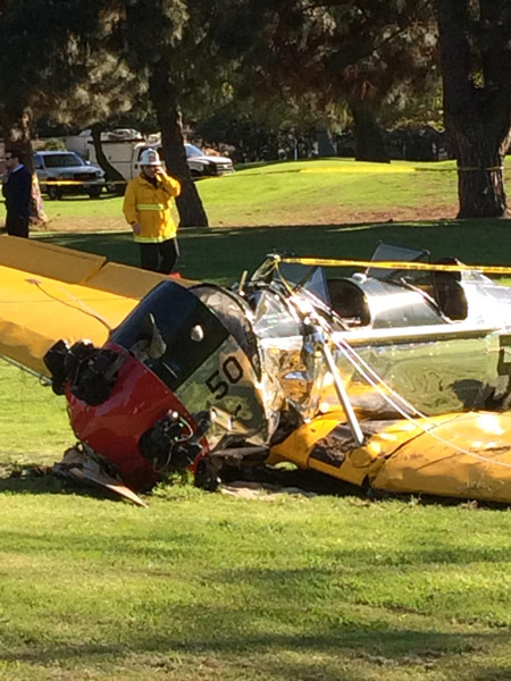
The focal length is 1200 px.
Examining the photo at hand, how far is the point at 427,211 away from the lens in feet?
112

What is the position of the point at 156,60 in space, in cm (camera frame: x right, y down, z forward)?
(-235, -661, 2844)

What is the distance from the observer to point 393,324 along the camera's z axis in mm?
9672

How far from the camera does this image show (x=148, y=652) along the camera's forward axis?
4.73 meters

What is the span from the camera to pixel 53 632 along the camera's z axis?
4914mm

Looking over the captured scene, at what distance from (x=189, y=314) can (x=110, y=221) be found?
30.4 metres

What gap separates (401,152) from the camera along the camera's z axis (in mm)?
61031

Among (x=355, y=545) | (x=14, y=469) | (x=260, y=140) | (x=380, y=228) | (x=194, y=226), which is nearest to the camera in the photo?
(x=355, y=545)

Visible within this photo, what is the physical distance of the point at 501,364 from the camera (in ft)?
33.4

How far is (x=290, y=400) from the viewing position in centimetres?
898

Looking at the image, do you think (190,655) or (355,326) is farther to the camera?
(355,326)

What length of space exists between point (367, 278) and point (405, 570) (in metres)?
4.32

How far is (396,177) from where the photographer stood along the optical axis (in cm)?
4153

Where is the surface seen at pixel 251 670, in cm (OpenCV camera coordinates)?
(-1, 124, 454)

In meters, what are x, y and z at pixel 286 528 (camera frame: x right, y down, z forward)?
(0.19, 1.12, 7.19)

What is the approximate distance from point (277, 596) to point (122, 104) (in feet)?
99.5

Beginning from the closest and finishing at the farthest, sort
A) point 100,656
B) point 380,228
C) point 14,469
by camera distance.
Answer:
1. point 100,656
2. point 14,469
3. point 380,228

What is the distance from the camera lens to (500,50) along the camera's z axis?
26406 mm

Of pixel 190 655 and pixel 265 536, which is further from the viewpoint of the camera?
pixel 265 536

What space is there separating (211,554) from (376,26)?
25166 mm

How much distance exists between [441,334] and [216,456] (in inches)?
91.8

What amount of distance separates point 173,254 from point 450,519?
955cm

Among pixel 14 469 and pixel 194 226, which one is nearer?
pixel 14 469
